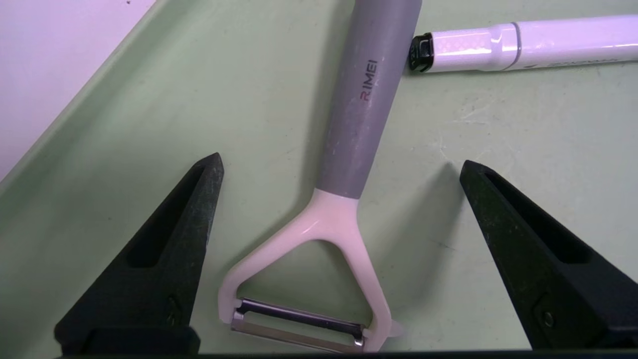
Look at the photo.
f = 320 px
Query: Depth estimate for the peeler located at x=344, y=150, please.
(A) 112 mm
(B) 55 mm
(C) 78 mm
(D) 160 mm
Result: A
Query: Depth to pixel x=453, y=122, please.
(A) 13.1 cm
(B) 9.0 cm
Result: A
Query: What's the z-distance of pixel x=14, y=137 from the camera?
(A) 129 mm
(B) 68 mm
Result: A
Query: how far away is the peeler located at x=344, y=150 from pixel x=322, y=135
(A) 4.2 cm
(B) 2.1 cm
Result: B
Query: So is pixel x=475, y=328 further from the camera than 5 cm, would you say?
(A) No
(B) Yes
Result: B
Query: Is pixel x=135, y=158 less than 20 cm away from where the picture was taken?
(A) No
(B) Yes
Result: B
